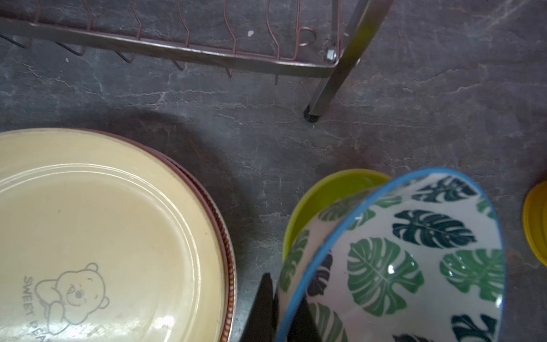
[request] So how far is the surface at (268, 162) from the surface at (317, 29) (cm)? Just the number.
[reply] 14.9
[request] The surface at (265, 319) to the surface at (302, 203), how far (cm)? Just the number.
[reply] 8.0
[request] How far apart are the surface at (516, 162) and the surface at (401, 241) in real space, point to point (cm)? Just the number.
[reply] 23.0
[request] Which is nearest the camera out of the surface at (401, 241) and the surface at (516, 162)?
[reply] surface at (401, 241)
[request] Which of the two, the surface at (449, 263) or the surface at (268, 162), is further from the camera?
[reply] surface at (268, 162)
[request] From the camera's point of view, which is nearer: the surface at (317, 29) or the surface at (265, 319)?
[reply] surface at (265, 319)
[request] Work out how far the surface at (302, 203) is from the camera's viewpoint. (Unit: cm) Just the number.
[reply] 14.2
